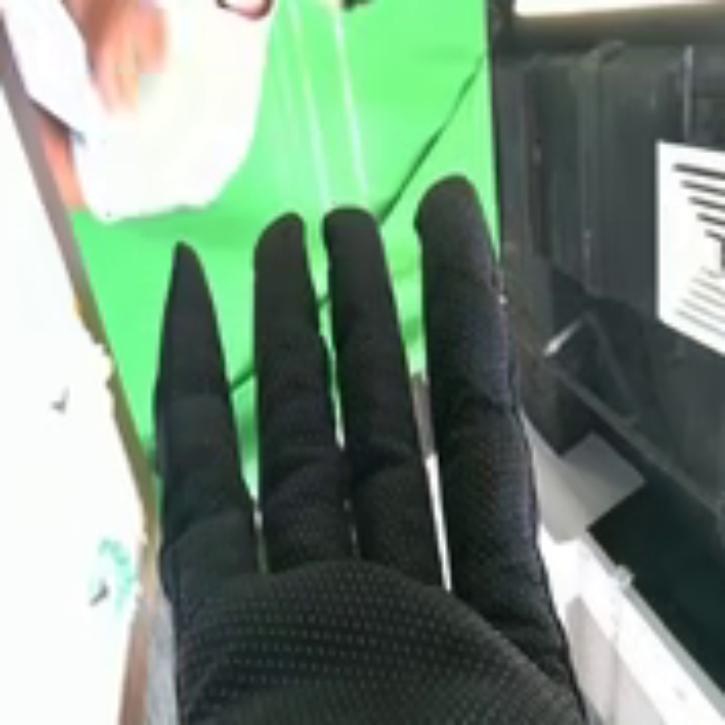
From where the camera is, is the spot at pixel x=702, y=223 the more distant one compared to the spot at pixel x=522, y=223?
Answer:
No
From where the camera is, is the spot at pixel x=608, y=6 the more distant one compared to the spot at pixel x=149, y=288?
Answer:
Yes
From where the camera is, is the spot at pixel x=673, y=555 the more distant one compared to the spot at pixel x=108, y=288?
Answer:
Yes
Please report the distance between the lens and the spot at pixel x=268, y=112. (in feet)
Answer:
4.1 feet
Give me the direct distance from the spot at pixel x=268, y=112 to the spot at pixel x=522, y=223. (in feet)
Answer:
4.9 feet
